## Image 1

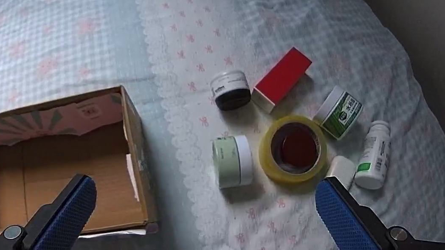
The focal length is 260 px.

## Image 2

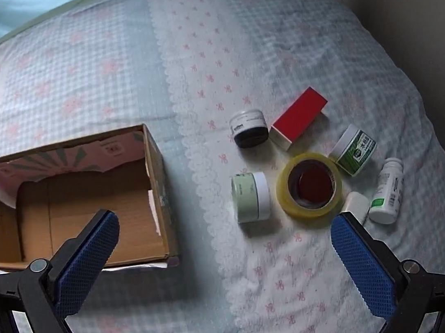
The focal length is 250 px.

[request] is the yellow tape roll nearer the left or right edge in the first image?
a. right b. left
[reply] a. right
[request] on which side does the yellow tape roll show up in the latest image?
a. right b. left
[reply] a. right
